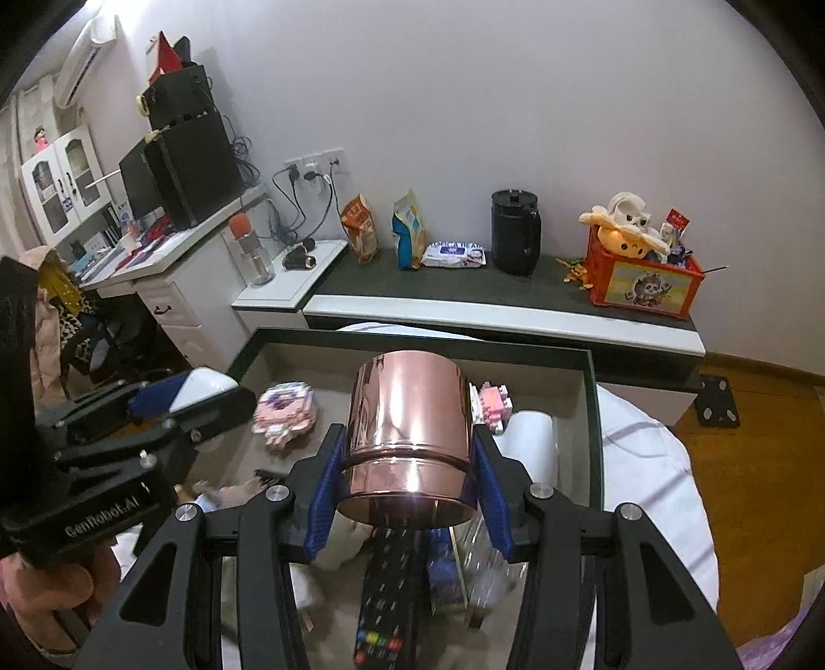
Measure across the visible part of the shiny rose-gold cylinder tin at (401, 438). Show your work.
Physical size ≈ 4.2 cm
Endpoints: (346, 437), (470, 441)
Apparent size = √((470 - 346)² + (441 - 437)²) = 124 px
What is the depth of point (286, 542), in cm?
6.4
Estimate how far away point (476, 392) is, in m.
0.226
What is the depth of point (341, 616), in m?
0.148
